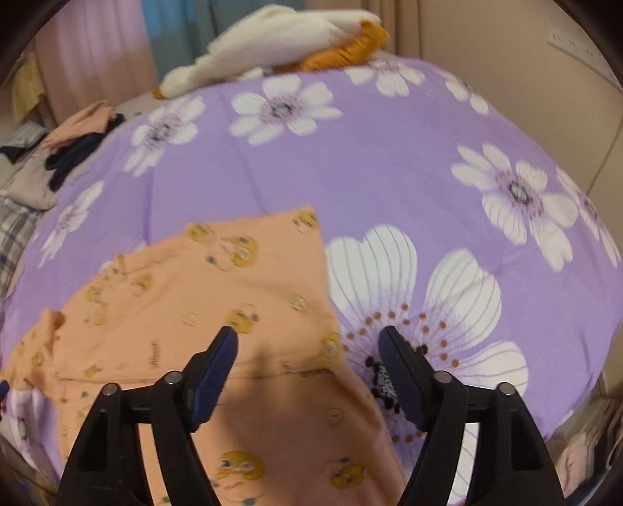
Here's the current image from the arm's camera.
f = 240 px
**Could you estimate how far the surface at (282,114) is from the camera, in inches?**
About 16.7 in.

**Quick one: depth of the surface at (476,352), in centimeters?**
About 14.6 cm.

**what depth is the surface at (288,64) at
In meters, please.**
About 0.482 m.

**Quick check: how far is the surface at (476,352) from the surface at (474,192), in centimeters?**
About 21.0 cm.

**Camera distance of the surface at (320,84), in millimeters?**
About 447 mm.

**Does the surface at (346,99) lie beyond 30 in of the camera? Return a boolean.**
False

